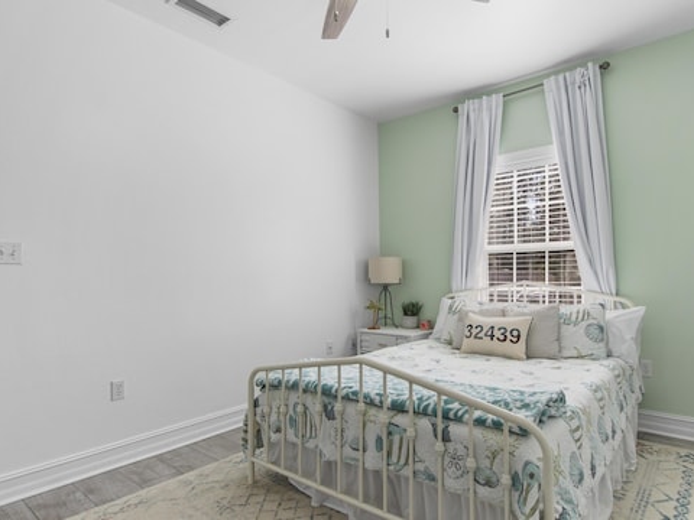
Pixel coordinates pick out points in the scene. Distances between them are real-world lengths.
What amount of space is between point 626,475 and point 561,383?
70 cm

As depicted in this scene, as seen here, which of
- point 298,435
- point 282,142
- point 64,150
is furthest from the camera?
point 282,142

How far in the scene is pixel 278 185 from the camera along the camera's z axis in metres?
3.81

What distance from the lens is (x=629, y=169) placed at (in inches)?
120

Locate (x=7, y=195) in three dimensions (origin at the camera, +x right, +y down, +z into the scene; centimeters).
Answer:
(-167, -32, 246)

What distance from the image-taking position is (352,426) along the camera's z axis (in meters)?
1.96

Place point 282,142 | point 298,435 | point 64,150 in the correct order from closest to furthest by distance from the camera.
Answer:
point 298,435
point 64,150
point 282,142

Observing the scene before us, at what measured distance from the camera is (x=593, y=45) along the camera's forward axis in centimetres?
304

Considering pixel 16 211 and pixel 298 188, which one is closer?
pixel 16 211

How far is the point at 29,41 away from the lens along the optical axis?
2.55m

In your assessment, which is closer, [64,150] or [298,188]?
[64,150]

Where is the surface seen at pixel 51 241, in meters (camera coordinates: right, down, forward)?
(-1.56, -0.10, 2.60)

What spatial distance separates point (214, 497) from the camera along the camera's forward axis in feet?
7.64

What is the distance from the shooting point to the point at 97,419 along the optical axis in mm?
2747

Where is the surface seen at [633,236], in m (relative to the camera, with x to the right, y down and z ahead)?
(2.01, -0.17, 3.03)

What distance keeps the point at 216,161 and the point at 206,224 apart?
47 centimetres

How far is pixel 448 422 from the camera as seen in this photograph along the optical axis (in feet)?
5.36

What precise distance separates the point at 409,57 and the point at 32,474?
11.1 feet

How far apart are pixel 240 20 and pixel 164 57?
560 mm

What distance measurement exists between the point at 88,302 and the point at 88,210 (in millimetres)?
523

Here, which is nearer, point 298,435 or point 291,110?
point 298,435

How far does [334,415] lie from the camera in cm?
203

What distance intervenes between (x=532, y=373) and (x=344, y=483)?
1141 mm
